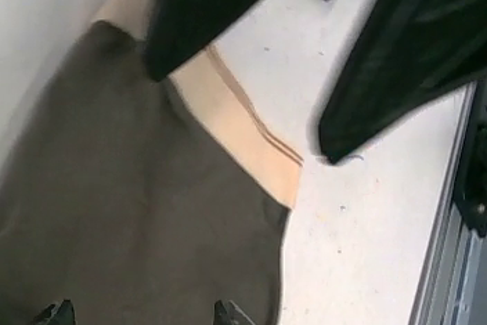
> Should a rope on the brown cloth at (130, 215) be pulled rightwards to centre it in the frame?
yes
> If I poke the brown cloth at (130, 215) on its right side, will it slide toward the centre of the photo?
no
